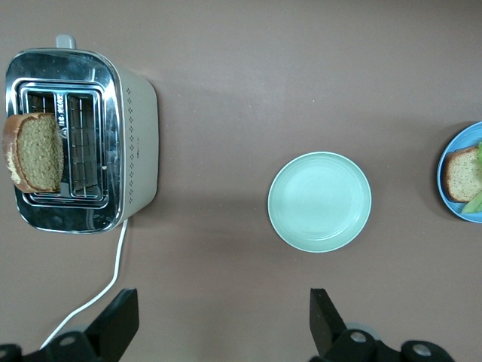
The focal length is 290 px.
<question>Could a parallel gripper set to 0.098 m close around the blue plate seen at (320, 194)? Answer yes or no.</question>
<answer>no</answer>
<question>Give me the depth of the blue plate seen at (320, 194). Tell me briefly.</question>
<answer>Maybe 0.574 m.</answer>
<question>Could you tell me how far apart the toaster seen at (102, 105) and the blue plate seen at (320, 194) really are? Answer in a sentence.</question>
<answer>The distance is about 0.407 m.</answer>
